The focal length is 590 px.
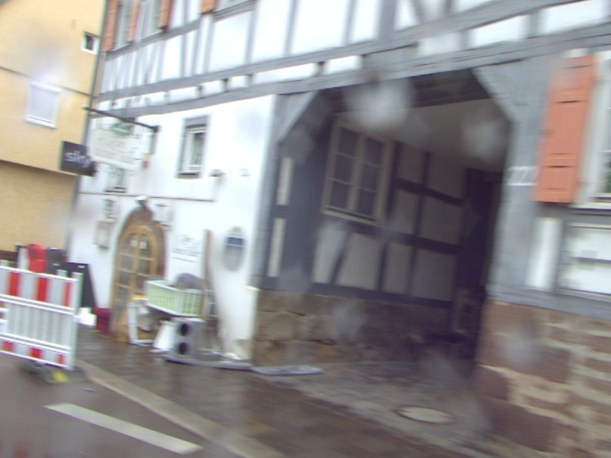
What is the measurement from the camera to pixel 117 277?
1119 centimetres

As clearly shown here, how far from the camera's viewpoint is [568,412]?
15.1 ft

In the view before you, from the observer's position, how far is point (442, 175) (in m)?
9.97

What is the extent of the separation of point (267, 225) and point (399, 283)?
102 inches

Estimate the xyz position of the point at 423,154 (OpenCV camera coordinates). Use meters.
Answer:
(1.92, -1.17, 9.67)

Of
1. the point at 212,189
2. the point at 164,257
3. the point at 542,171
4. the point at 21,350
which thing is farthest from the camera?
the point at 164,257

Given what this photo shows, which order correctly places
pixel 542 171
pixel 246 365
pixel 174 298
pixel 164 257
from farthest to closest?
pixel 164 257 > pixel 174 298 > pixel 246 365 > pixel 542 171

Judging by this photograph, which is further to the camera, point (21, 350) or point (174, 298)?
point (174, 298)

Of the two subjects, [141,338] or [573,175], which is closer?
[573,175]

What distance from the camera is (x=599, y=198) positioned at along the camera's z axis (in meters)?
4.81

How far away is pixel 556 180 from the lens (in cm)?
496

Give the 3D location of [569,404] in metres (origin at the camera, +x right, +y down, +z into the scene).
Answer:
(2.17, 1.39, 4.61)

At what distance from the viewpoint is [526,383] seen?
4.91 meters

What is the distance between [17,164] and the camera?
63.3 ft

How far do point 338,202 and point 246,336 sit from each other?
2.44m

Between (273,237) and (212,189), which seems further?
(212,189)

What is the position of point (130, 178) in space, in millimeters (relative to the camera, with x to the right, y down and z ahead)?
(-3187, -862, 11396)

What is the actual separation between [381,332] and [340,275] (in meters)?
1.17

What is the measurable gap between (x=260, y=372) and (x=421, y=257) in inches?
138

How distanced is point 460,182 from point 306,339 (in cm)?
403

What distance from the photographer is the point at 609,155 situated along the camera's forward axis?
481 centimetres

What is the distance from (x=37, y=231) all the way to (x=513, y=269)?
1808cm

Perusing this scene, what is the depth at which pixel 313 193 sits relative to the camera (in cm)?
841
